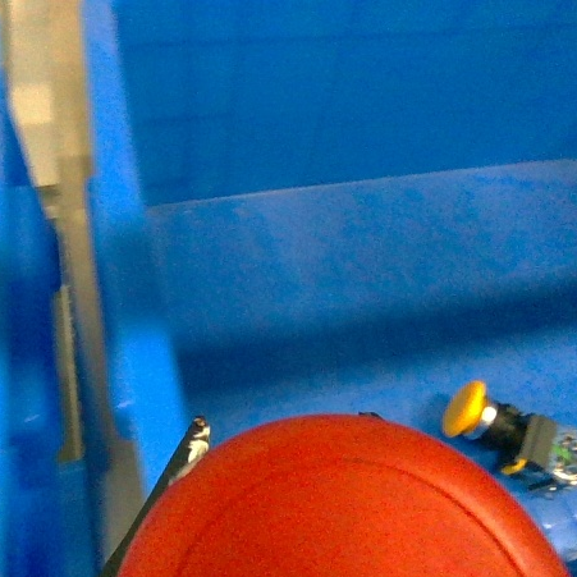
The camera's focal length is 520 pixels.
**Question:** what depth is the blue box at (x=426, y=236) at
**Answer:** Roughly 40.3 cm.

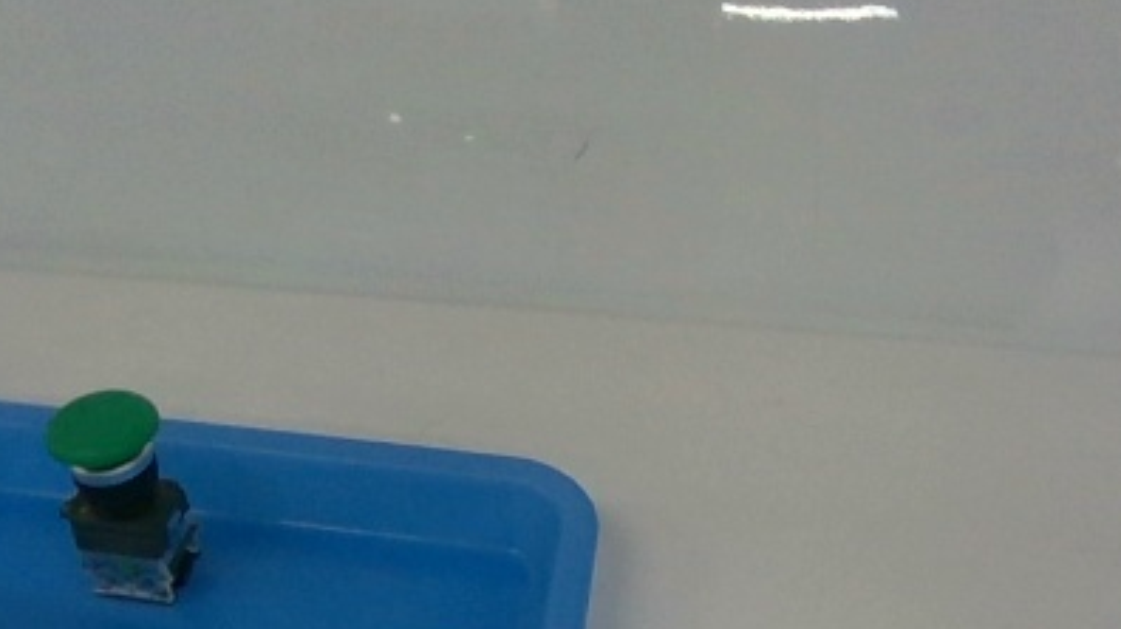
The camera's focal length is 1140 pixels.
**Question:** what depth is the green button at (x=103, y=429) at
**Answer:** Roughly 37.9 cm.

